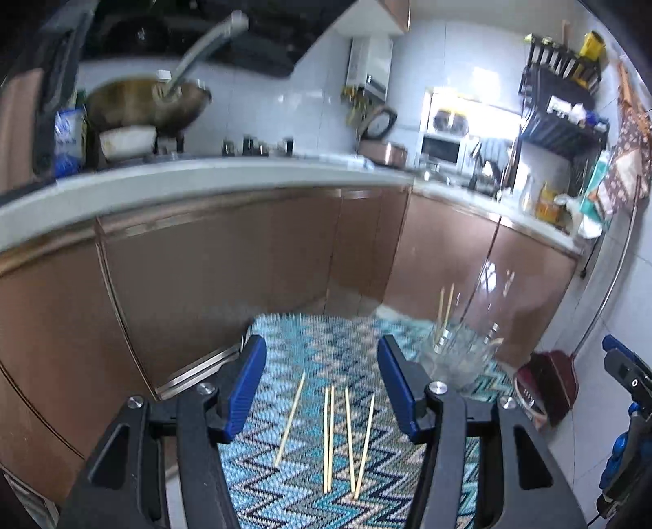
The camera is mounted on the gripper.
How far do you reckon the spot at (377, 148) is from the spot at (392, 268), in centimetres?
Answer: 75.1 cm.
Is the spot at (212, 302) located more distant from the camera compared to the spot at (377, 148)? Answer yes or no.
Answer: No.
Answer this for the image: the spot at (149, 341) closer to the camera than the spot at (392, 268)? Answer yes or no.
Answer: Yes.
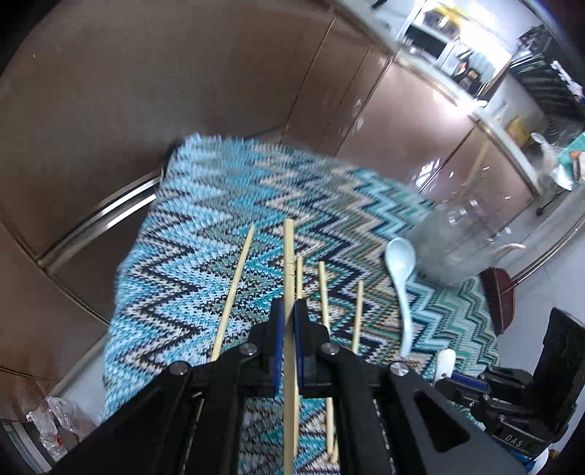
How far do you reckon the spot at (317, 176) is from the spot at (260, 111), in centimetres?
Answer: 19.2 cm.
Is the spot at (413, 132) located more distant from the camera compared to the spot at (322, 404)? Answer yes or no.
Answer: Yes.
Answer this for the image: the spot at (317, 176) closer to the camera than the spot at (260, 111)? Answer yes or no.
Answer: Yes.
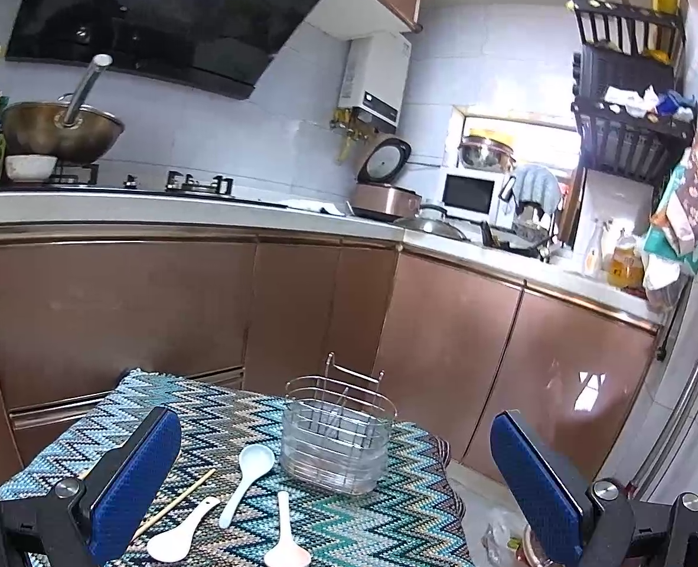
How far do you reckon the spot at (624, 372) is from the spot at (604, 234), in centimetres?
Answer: 68.5 cm.
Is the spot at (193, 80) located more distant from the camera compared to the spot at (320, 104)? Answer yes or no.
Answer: No.
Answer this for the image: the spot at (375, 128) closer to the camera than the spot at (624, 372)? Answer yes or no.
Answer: No.
